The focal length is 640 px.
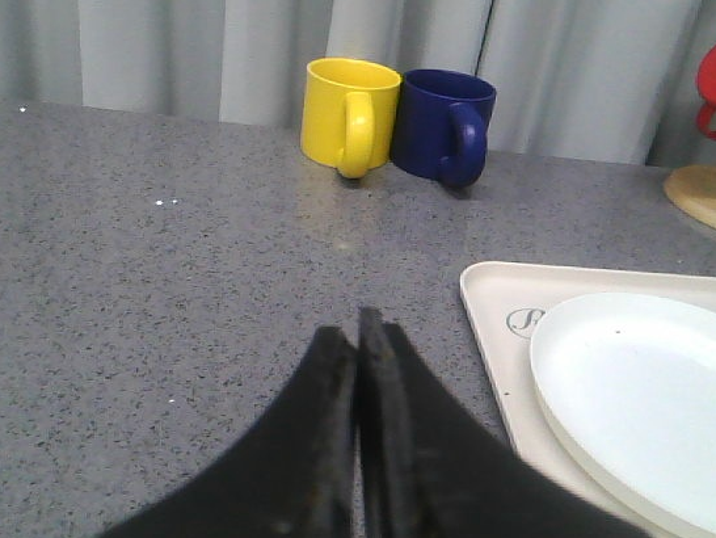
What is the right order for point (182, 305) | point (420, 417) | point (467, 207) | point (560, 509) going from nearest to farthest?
point (560, 509), point (420, 417), point (182, 305), point (467, 207)

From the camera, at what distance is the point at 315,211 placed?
1.699 feet

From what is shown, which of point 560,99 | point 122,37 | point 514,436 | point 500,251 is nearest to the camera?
point 514,436

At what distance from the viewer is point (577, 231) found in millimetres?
548

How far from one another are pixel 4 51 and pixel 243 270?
39.5 centimetres

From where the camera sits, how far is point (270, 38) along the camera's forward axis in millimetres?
612

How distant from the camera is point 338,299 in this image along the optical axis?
0.42 metres

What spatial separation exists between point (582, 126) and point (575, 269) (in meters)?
0.27

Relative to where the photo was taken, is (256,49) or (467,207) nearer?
(467,207)

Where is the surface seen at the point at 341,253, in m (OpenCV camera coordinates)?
(-0.012, -0.011, 0.470)

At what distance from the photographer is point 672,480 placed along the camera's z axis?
33.0 cm

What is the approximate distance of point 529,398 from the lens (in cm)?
36.7

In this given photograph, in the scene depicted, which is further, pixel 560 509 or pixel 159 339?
pixel 159 339

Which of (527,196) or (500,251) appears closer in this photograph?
(500,251)

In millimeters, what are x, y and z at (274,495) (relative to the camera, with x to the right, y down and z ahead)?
(-8, 23, 68)

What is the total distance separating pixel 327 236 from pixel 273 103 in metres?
0.23

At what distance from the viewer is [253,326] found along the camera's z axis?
388 millimetres

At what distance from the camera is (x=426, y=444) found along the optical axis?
3.08 inches

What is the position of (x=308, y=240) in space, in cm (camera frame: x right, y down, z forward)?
(-3.7, -2.1, 47.8)

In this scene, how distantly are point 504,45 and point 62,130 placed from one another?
0.42m

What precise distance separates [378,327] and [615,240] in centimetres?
47.7

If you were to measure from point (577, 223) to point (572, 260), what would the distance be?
0.226 feet

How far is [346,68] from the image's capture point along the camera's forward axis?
0.62 m
